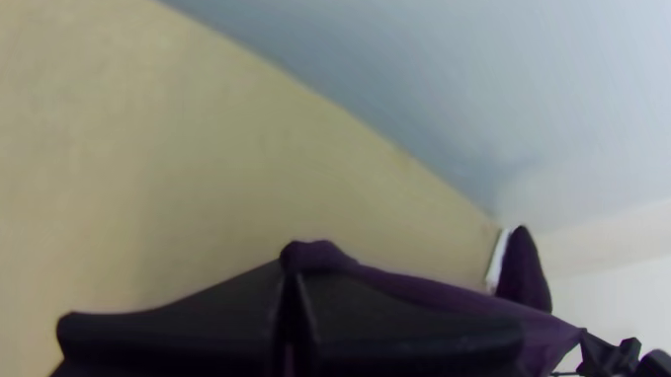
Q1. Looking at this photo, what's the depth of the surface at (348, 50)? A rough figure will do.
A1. 51 centimeters

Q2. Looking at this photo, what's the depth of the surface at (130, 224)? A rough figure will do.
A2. 24 centimeters

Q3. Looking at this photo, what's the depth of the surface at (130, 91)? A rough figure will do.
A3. 27 centimeters

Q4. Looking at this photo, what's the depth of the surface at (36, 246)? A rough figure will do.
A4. 18 centimeters

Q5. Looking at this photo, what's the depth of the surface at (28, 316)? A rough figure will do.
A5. 16 centimeters

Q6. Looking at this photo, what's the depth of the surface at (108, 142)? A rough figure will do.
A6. 24 centimeters

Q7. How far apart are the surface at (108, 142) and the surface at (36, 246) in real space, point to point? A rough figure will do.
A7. 11 centimeters

